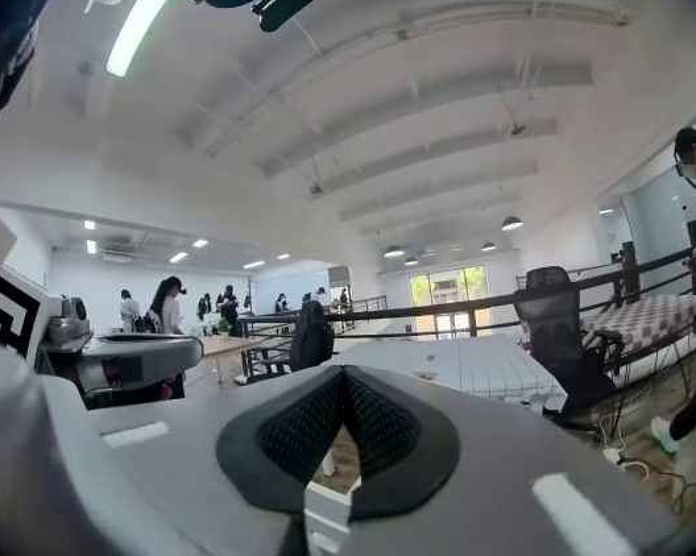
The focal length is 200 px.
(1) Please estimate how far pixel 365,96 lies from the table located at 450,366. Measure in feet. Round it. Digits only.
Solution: 10
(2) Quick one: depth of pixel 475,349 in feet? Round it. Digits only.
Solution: 3
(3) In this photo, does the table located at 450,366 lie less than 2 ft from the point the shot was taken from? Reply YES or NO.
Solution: NO.
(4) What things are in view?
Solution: There are black gripper fingers, tables, office chairs, dark railings, people, ceiling lights, cables and a bright window or glass door.
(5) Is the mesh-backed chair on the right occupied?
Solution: No, it's empty.
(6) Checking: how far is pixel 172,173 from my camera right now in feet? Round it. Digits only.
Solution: 6
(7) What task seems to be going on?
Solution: Several people are standing and working at tables in the background, but the exact task isn't clear.
